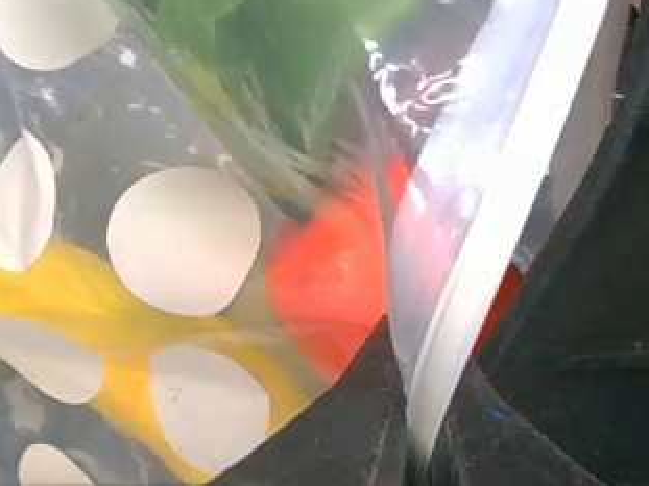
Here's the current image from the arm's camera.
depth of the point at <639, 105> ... 12 centimeters.
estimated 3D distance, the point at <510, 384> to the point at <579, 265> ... 2 centimeters.
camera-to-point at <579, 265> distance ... 13 centimeters.
